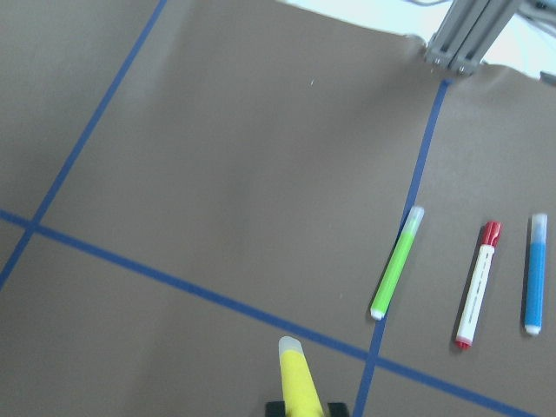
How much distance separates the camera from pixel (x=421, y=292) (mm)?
440 millimeters
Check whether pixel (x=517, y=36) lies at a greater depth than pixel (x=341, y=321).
Yep
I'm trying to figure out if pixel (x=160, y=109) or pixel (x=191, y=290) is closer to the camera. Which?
Pixel (x=191, y=290)
